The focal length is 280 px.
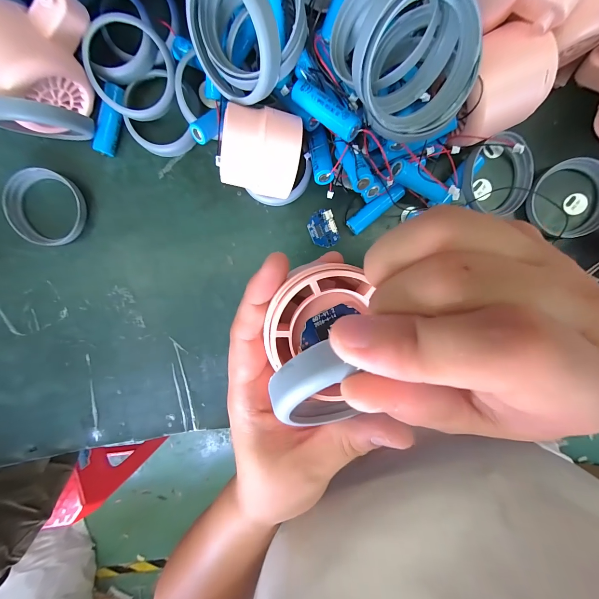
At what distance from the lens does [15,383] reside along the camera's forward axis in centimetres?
25.0

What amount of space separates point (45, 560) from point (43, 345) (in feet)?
4.48

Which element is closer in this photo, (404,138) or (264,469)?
(264,469)

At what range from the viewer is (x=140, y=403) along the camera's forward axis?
256mm

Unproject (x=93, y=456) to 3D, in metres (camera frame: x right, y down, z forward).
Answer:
(-0.457, 0.349, 0.625)

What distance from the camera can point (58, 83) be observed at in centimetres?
18.6

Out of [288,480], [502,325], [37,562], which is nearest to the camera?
[502,325]

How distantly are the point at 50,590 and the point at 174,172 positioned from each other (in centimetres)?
161.2

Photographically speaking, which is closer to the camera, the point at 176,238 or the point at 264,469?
the point at 264,469

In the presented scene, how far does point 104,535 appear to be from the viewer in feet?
3.74

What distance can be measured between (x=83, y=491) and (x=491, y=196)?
34.58 inches

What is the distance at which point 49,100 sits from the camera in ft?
0.62

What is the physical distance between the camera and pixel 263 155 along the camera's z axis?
0.18 m

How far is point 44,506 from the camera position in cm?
48.0

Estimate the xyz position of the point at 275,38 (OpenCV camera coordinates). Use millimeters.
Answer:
(-12, -133, 143)

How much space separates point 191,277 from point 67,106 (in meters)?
0.15

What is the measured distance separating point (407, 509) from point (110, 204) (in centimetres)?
30.0

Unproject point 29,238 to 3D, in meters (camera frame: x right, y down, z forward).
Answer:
(-0.218, -0.049, 0.226)

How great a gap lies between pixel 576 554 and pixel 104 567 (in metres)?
1.70

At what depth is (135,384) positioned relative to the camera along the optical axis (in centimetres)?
25.3

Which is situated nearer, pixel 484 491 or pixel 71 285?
pixel 484 491

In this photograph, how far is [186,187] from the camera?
0.23m

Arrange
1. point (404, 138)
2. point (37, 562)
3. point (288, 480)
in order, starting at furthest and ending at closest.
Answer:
point (37, 562)
point (404, 138)
point (288, 480)
